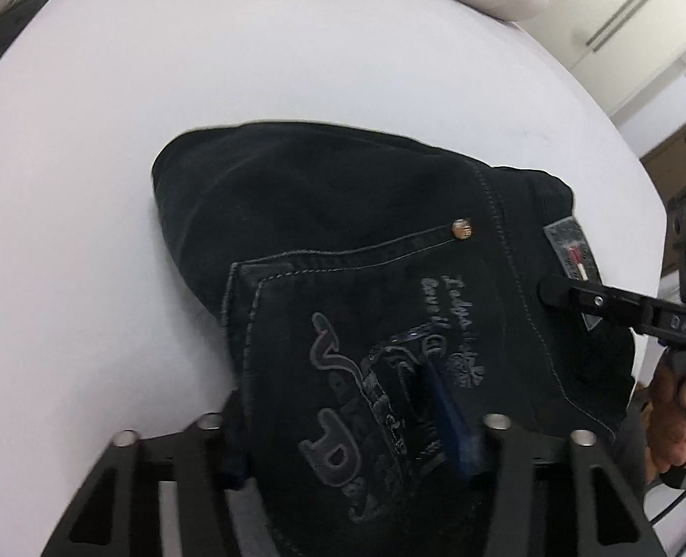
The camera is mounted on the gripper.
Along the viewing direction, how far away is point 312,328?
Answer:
Roughly 9.7 centimetres.
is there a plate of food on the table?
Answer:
no, there's no food
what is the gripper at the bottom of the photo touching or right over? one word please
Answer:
clothing
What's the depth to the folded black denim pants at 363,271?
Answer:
The depth is 11.6 centimetres.
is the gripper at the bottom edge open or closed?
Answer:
it's open
